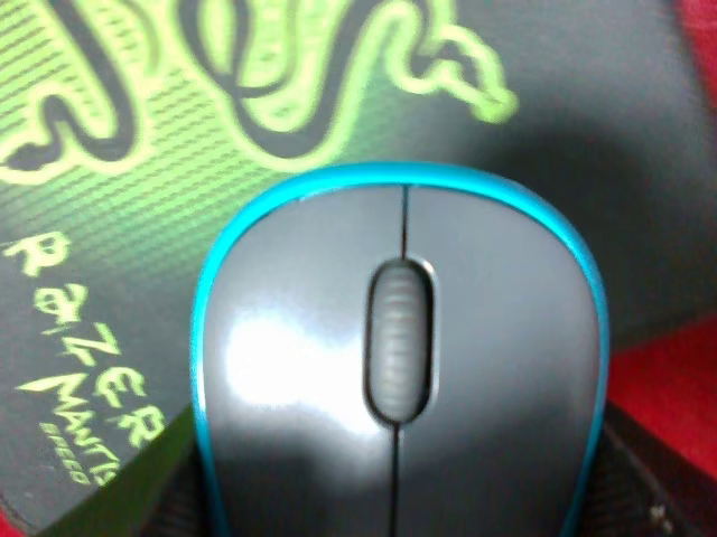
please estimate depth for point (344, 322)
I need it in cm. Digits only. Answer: 8.7
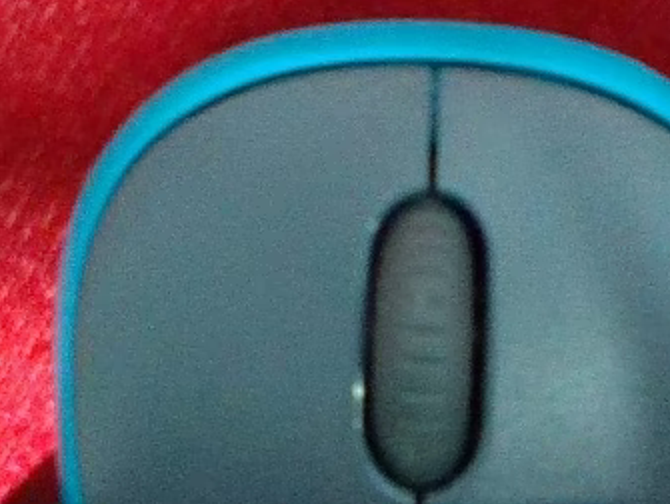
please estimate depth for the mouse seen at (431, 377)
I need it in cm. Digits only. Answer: 9.1
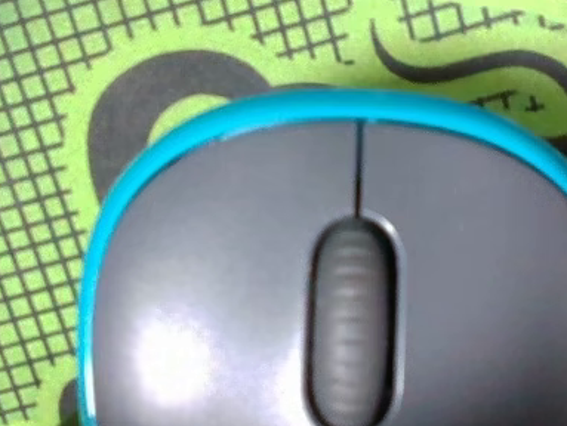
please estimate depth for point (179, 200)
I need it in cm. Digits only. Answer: 9.0
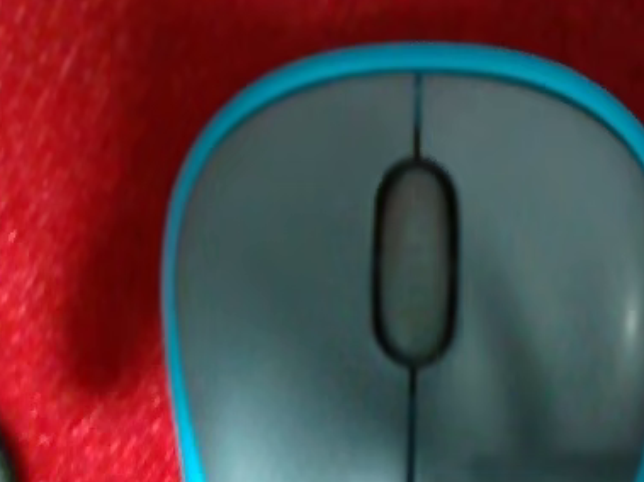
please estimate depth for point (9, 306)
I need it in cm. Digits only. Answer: 13.8
